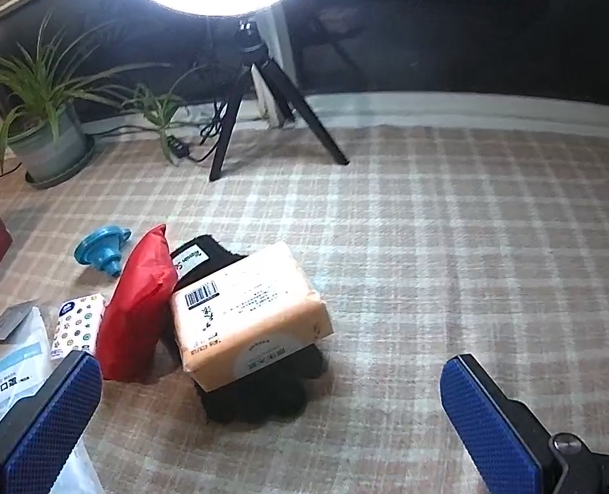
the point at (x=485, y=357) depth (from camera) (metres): 0.294
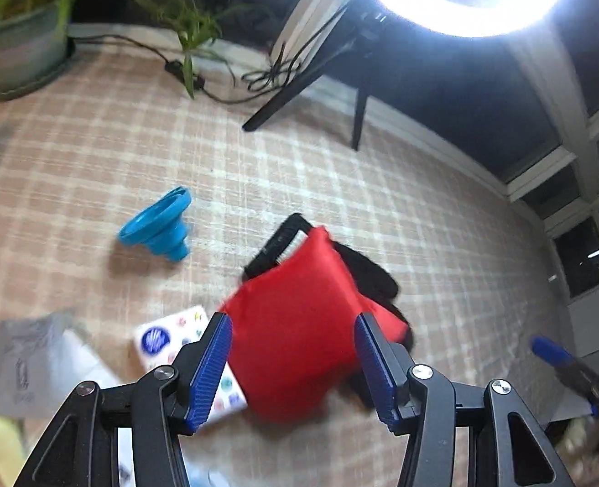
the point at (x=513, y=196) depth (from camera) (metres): 0.786
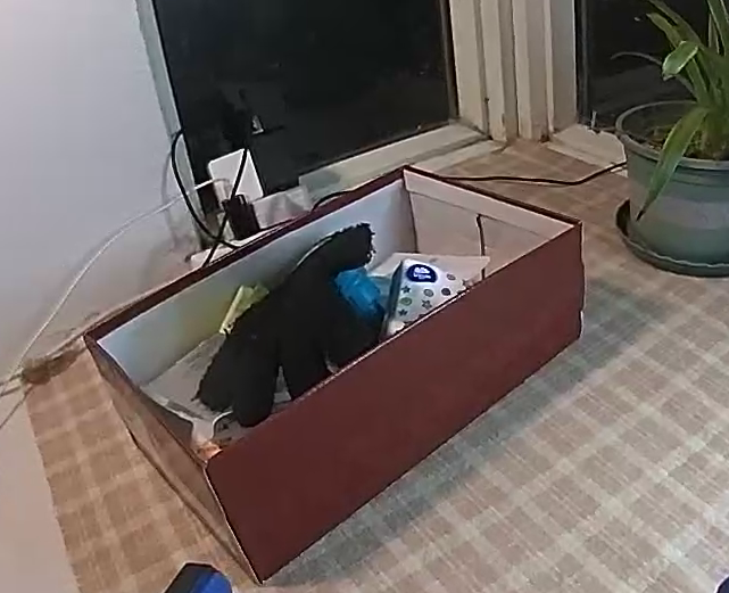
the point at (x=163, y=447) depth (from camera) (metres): 0.401
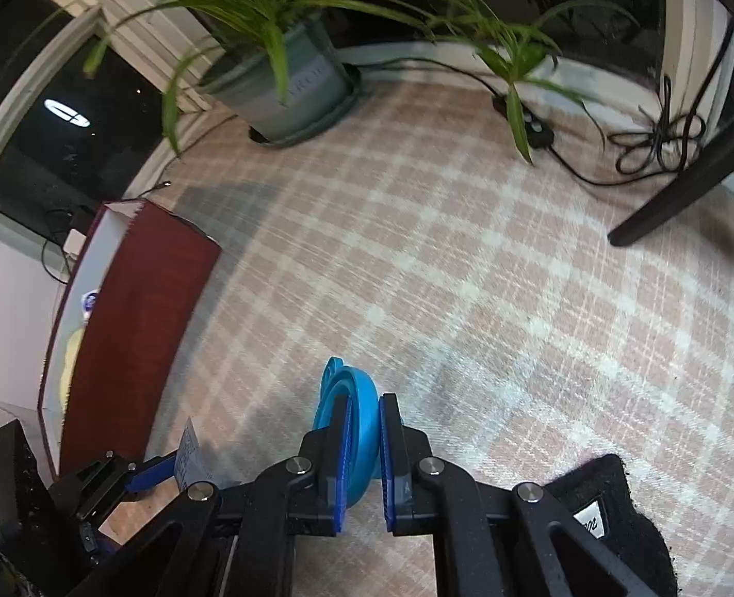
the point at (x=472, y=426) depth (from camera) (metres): 0.155
